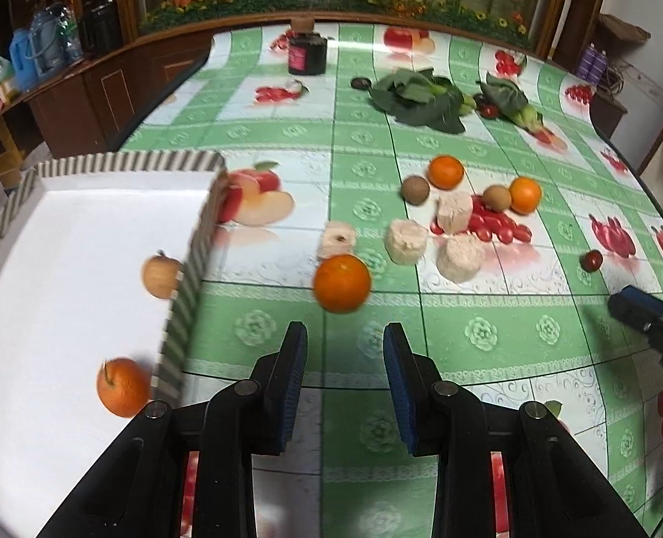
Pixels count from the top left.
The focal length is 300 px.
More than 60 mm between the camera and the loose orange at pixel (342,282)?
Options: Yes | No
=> Yes
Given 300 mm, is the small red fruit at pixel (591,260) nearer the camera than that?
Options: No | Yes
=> Yes
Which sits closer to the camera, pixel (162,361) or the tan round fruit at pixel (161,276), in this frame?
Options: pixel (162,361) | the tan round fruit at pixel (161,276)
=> pixel (162,361)
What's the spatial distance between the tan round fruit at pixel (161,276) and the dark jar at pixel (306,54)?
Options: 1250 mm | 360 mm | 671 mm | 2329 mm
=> 360 mm
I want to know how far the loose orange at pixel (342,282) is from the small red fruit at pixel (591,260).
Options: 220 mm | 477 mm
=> 220 mm
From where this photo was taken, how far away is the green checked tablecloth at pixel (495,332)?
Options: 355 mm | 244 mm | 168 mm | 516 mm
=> 168 mm
